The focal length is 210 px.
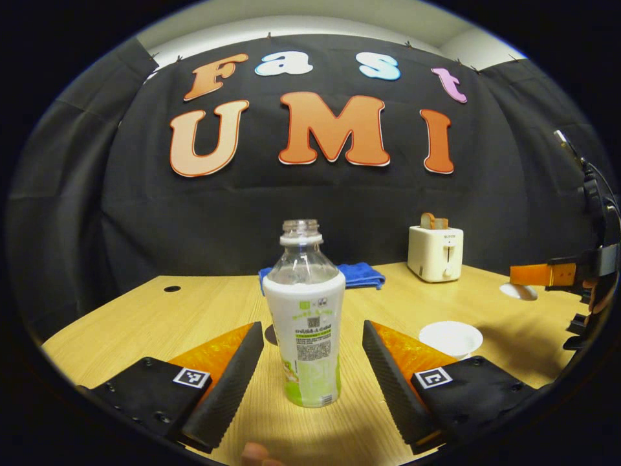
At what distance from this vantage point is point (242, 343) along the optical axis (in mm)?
106

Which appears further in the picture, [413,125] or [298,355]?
[413,125]

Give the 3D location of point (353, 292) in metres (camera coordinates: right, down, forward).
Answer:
(0.098, 0.153, 0.448)

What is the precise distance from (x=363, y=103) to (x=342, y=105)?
0.072m

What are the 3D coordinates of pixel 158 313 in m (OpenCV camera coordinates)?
(-0.310, 0.184, 0.306)

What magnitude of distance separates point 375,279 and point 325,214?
260mm

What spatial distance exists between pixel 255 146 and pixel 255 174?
99mm

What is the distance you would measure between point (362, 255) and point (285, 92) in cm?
67.2

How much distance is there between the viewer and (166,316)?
0.299 metres

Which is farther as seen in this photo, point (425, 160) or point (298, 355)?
point (425, 160)

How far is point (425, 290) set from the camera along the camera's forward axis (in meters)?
0.409

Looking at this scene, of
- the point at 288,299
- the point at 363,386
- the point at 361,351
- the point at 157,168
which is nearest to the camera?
the point at 288,299

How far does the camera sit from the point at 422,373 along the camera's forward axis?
0.062 metres

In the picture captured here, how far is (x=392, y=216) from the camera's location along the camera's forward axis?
62.5cm

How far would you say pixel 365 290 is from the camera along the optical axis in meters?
0.453

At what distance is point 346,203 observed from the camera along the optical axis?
60.7 cm

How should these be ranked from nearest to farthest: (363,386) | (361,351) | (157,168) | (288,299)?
(288,299) < (363,386) < (361,351) < (157,168)

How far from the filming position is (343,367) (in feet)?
0.638

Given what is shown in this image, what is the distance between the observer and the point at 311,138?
0.556 meters

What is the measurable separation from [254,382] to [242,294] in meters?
0.307

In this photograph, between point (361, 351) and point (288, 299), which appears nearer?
point (288, 299)

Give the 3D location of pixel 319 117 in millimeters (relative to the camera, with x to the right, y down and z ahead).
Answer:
(26, -401, 541)

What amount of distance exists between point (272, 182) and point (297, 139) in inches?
6.54
